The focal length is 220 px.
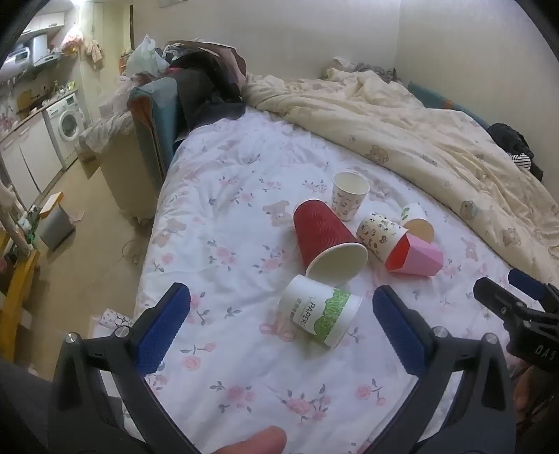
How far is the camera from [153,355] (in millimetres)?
64

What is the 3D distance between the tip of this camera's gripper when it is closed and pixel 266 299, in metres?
0.161

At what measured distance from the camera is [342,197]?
1.190 feet

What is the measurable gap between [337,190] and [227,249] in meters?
0.209

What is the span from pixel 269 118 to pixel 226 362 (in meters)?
0.787

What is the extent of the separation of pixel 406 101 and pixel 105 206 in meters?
1.951

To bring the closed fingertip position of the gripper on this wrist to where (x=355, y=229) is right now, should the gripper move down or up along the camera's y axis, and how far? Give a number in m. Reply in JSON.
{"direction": "up", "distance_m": 0.025}

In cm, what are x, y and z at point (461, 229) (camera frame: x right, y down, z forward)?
(42.4, 1.3, 37.4)

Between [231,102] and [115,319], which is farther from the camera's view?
[231,102]

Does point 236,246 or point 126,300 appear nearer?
point 236,246

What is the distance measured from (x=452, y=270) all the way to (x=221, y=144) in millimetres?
626

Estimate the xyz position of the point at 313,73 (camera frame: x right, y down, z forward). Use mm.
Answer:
(241, -1110, 1293)

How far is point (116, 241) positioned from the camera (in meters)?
0.879

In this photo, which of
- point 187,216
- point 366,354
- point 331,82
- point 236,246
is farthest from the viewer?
point 331,82

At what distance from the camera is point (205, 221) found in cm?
35.6

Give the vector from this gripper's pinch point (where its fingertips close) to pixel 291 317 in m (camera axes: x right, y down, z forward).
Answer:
(0.013, 0.074, 0.104)

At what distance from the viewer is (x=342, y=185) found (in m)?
0.366

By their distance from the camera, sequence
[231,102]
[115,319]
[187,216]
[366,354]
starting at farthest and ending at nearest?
[231,102]
[115,319]
[187,216]
[366,354]

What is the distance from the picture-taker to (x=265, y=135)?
0.618 metres

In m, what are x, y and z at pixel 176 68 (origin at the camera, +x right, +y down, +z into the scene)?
(-0.506, -0.757, 0.753)

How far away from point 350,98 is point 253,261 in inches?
41.89

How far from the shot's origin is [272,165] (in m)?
0.505

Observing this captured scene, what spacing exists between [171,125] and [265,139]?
0.897 feet

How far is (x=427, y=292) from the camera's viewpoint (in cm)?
28.7

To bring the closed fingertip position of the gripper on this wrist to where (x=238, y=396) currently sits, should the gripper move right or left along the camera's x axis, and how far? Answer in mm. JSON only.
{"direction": "left", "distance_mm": 46}

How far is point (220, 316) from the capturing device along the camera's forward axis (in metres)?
0.251

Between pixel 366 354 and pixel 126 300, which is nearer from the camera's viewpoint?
pixel 366 354
